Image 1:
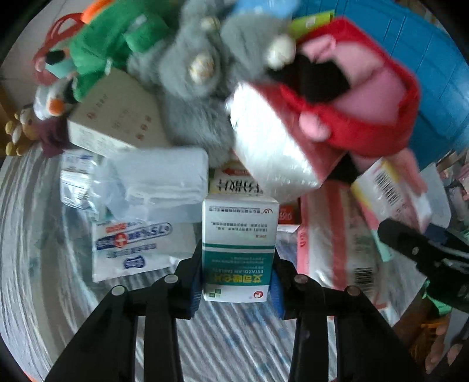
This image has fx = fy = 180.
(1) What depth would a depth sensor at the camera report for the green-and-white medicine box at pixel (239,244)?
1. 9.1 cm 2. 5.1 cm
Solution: 1. 9.1 cm
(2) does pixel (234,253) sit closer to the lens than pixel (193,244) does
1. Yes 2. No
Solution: 1. Yes
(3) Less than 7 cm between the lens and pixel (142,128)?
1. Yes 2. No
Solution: 2. No
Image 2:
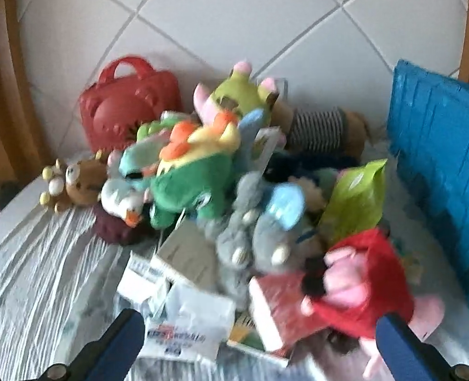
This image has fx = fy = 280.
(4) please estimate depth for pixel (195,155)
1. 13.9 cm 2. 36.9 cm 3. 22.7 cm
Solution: 2. 36.9 cm
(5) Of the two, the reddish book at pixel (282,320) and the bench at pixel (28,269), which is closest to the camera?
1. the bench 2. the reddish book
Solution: 2. the reddish book
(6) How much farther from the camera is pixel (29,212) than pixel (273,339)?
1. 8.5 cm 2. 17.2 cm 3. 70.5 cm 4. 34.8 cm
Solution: 4. 34.8 cm
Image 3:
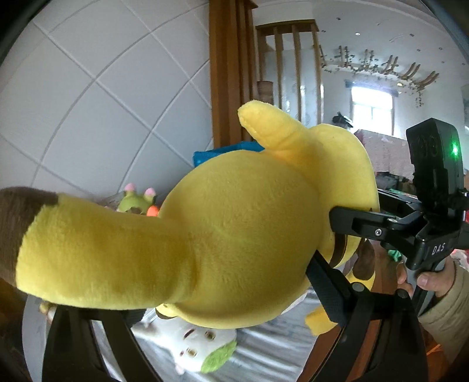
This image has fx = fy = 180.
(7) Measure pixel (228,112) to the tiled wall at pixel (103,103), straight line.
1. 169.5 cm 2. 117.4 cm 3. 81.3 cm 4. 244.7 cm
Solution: 3. 81.3 cm
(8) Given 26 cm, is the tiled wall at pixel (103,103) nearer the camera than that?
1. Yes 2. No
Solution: 2. No
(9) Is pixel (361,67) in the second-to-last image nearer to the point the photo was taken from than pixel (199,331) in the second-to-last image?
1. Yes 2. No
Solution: 2. No
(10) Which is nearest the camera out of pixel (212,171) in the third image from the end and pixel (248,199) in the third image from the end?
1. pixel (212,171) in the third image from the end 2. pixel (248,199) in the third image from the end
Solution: 2. pixel (248,199) in the third image from the end
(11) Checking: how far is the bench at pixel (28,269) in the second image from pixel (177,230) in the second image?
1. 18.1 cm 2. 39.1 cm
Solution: 2. 39.1 cm
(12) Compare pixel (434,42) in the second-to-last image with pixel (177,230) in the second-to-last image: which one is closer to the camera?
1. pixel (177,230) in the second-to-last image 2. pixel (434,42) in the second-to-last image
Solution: 1. pixel (177,230) in the second-to-last image
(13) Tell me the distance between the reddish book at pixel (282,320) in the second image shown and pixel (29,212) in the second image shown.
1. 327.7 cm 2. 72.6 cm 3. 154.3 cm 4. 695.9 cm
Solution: 2. 72.6 cm
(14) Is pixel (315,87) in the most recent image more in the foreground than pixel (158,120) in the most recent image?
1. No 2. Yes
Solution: 1. No
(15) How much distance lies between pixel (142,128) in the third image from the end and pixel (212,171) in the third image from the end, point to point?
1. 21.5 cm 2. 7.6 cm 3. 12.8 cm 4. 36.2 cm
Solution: 2. 7.6 cm
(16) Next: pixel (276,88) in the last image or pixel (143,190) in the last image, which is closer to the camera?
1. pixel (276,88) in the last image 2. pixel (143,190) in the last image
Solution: 2. pixel (143,190) in the last image
